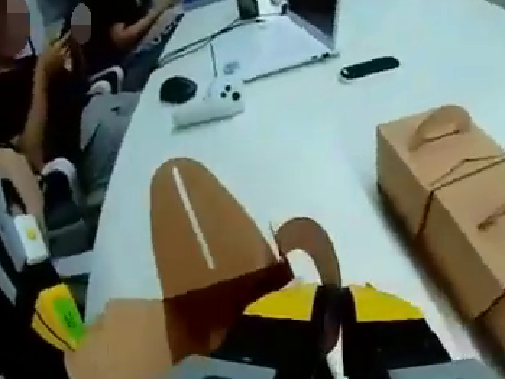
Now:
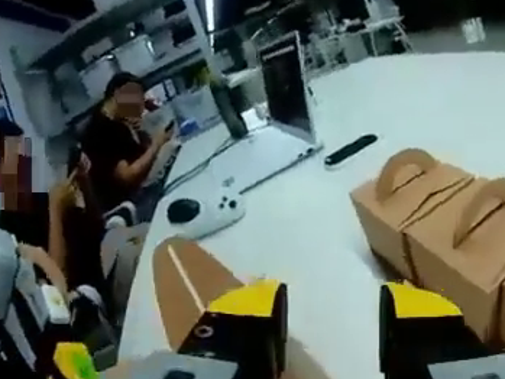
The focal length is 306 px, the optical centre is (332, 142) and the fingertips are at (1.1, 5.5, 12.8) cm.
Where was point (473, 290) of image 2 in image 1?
[487, 275]
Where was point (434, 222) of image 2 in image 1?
[464, 194]
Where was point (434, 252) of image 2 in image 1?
[460, 226]
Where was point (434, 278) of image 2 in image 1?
[445, 245]
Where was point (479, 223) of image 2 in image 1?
out of view
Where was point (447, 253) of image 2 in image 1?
[471, 231]
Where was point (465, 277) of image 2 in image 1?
[483, 260]
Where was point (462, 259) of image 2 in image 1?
[483, 242]
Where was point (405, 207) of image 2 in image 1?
[437, 166]
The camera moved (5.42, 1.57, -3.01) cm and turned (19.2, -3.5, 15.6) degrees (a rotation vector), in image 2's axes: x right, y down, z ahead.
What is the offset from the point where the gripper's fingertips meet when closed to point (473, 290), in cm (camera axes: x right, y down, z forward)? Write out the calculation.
Match in image 1: (487, 275)
Lens distortion: too large to triangulate
Depth by eye ≈ 16.6 cm
Right of the camera ≈ 9.2 cm
Down from the camera ≈ 9.6 cm
Offset = (right, down, depth) - fingertips = (9.2, 9.6, 16.6) - (1.1, 5.5, 12.8) = (8.1, 4.1, 3.8) cm
Between the fingers? no
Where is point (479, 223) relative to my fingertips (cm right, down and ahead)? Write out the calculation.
Match in image 1: out of view, so can't triangulate
Depth by eye ≈ 20.3 cm
Right of the camera ≈ 11.0 cm
Down from the camera ≈ 6.0 cm
Offset = (right, down, depth) - fingertips = (11.0, 6.0, 20.3) - (1.1, 5.5, 12.8) = (9.9, 0.5, 7.5) cm
Between the fingers? no
